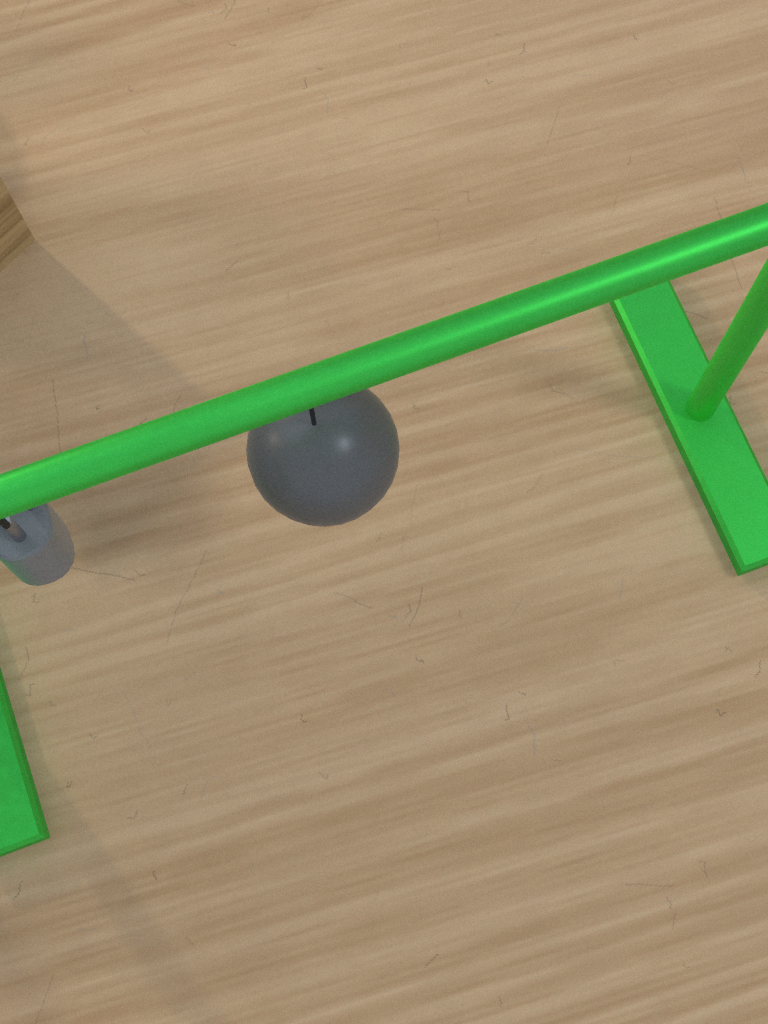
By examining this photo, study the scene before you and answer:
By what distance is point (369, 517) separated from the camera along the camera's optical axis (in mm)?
624

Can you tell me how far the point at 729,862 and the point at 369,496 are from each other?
0.811 feet

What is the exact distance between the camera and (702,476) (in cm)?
61.5

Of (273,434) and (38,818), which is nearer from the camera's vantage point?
(273,434)

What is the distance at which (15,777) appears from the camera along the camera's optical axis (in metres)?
0.579

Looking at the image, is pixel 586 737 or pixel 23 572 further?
pixel 586 737

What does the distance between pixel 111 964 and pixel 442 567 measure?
0.229m

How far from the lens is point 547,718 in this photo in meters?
0.595

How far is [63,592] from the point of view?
61.6 centimetres

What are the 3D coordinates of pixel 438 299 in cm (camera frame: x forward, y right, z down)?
(65.6, 2.7, -10.7)

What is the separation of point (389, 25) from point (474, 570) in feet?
0.999

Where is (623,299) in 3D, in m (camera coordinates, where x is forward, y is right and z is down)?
(0.642, 0.117, -0.104)

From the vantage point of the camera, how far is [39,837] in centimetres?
57.3

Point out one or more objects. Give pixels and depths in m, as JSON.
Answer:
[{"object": "ball", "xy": [326, 460], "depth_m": 0.459}]

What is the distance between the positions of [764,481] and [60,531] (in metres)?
0.328

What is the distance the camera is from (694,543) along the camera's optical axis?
24.33 inches

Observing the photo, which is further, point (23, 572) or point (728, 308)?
point (728, 308)

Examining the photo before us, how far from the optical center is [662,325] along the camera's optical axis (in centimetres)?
63.7
